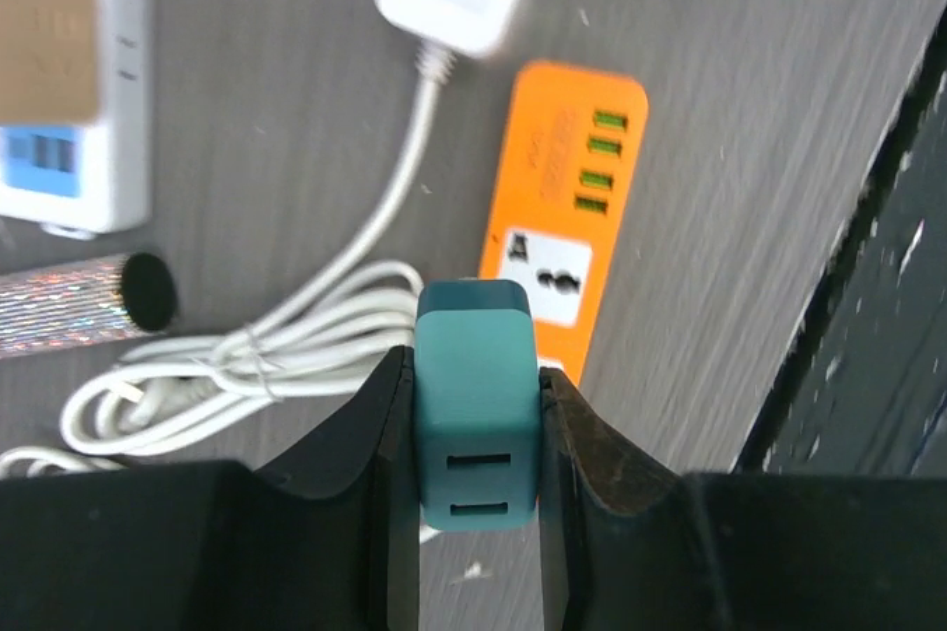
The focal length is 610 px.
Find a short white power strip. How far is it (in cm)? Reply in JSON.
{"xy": [52, 175], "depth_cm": 24.8}
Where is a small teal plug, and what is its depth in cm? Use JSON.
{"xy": [476, 371], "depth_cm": 12.5}
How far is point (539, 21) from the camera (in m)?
0.240
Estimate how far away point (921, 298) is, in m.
0.252
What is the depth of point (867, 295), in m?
0.254
